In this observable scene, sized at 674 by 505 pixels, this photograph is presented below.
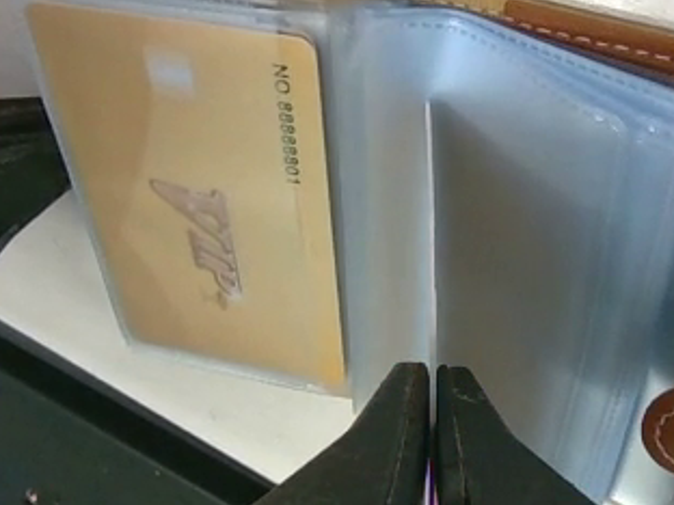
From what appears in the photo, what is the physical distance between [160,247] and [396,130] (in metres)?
0.067

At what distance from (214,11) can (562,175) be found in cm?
6.4

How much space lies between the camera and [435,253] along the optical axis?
15.1 centimetres

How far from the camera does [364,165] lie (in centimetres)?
15.1

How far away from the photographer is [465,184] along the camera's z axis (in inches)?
5.50

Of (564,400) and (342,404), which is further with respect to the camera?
(342,404)

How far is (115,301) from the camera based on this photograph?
0.691ft

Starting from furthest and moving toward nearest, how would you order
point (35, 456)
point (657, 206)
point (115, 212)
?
point (35, 456), point (115, 212), point (657, 206)

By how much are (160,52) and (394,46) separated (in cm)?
4.3

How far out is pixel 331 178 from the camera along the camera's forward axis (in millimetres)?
156

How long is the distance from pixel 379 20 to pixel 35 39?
6.9cm

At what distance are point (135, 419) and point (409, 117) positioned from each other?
20.0cm

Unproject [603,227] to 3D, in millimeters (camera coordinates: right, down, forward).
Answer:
(41, -4, 128)

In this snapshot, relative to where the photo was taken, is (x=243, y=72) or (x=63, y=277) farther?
(x=63, y=277)

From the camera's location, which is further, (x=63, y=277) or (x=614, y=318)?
(x=63, y=277)

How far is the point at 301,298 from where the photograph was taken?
178mm

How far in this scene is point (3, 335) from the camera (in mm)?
314

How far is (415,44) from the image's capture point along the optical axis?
135 millimetres

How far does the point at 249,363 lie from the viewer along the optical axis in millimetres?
201

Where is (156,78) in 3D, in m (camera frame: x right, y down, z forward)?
(-0.032, -0.031, 0.159)

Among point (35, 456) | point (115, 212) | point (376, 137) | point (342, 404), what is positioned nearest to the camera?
point (376, 137)

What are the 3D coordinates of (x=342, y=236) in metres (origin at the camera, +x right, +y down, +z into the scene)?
(0.001, -0.003, 0.163)
